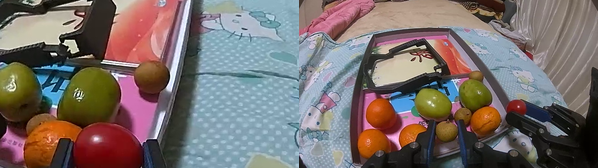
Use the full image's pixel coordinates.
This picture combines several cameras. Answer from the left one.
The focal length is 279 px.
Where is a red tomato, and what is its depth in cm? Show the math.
Position in the image: (108, 151)
Endpoints: (73, 152), (142, 152)
Size in the image = 142 − 73 = 69 px
Actual size ≈ 2.9 cm
Distance = focal length × actual size / size in the image = 279 × 2.9 / 69 = 11.7 cm
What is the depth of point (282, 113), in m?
0.17
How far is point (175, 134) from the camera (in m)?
0.18
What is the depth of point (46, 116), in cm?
18.1
